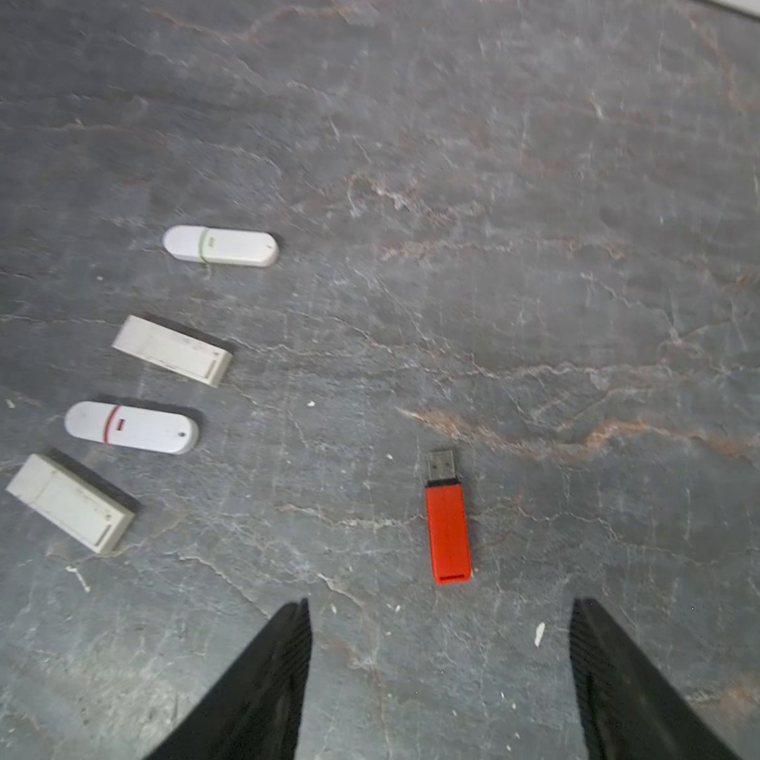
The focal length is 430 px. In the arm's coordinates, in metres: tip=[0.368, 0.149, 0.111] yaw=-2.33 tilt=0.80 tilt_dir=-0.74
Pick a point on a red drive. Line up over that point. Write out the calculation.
Red drive: at (448, 532)
Spot straight below the gripper: (447, 579)
Error right in the image ≈ 0.000 m
Error up in the image ≈ 0.018 m
Image right, in the arm's axes = (cos(yaw), sin(yaw)) = (cos(-2.33), sin(-2.33)) = (-0.688, -0.725)
Image up, in the arm's axes = (-sin(yaw), cos(yaw)) = (0.725, -0.688)
Move = error right × image right + error up × image up = 0.000 × (-0.688, -0.725) + 0.018 × (0.725, -0.688) = (0.013, -0.012) m
Target = tip + move = (0.368, 0.149) + (0.013, -0.012) = (0.381, 0.137) m
Length of the move = √(0.013² + (-0.012)²) = 0.018 m
Already lined up (within 0.02 m)? 0.018 < 0.02, so yes
